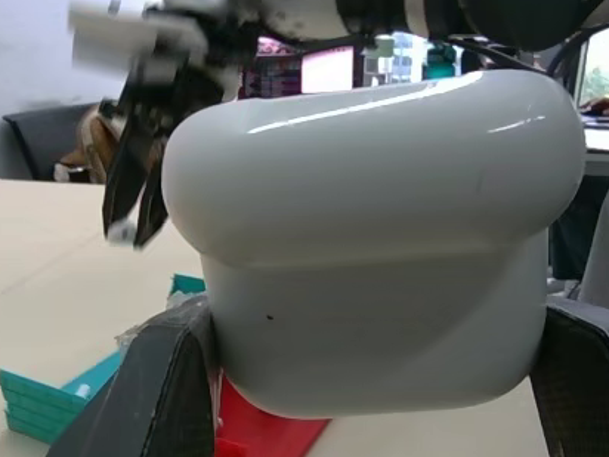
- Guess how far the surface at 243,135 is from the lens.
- 7.5 cm, roughly.
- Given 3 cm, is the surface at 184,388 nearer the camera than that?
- no
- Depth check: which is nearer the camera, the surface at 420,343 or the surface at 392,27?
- The surface at 420,343 is closest.
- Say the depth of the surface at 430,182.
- Looks like 7.1 cm.
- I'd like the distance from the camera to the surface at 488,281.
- The surface at 488,281 sits about 8.1 cm away.
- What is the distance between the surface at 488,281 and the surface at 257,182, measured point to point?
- Roughly 3.5 cm.
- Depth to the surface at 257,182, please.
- I'd estimate 7.4 cm.
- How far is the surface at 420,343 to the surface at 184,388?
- Roughly 3.5 cm in a straight line.
